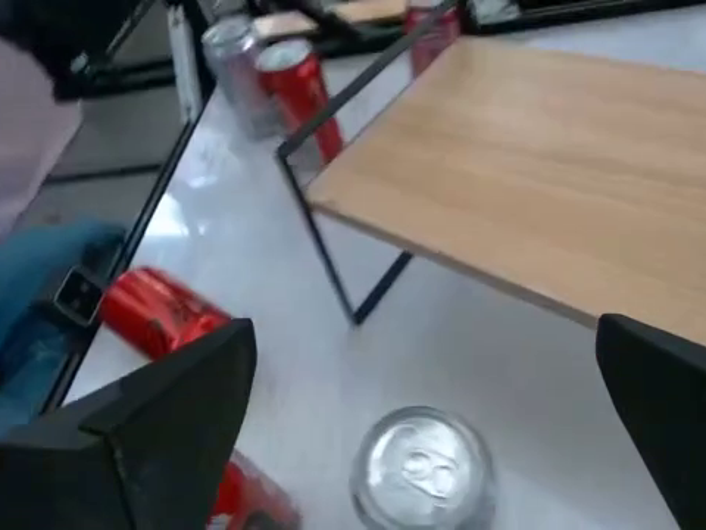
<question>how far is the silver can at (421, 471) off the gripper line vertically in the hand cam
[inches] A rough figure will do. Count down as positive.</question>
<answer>4</answer>
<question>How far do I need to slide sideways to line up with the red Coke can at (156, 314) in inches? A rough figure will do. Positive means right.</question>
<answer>-7</answer>
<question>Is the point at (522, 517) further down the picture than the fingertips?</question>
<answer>yes</answer>
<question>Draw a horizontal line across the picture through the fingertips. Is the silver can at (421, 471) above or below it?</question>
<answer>below</answer>
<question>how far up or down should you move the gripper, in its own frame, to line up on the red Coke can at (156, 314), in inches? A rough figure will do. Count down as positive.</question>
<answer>4</answer>
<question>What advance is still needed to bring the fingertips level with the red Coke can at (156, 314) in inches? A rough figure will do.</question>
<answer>9</answer>
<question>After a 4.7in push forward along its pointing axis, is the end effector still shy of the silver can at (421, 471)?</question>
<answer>no</answer>
